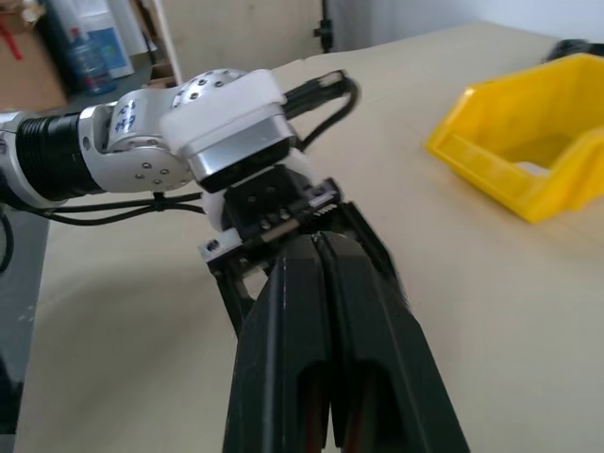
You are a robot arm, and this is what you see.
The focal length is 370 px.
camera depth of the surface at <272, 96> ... 16.3 cm
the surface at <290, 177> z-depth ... 18.5 cm
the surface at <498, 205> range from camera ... 31.8 cm
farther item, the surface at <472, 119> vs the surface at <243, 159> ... the surface at <472, 119>
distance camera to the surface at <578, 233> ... 28.2 cm
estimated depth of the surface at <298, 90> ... 19.9 cm
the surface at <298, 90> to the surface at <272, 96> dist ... 4.1 cm
